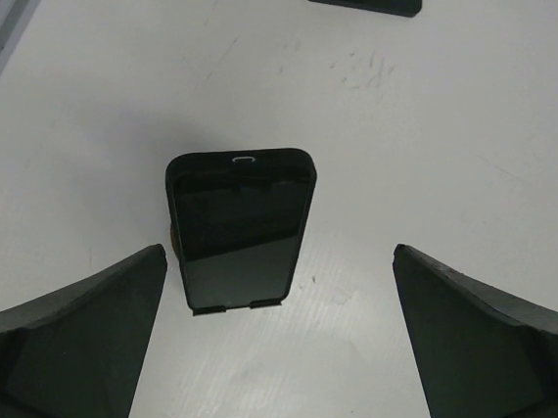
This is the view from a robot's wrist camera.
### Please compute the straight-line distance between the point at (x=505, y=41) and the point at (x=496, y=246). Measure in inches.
Around 8.2in, point to point.

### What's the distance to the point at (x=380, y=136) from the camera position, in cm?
The camera is 35.4cm from the point at (x=380, y=136).

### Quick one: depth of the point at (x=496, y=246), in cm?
Somewhere near 37.7cm.

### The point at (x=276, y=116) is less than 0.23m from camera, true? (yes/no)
no

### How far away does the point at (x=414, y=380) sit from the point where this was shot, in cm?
It's roughly 35.7cm from the lens.

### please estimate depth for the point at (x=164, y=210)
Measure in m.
Somewhere near 0.314m.

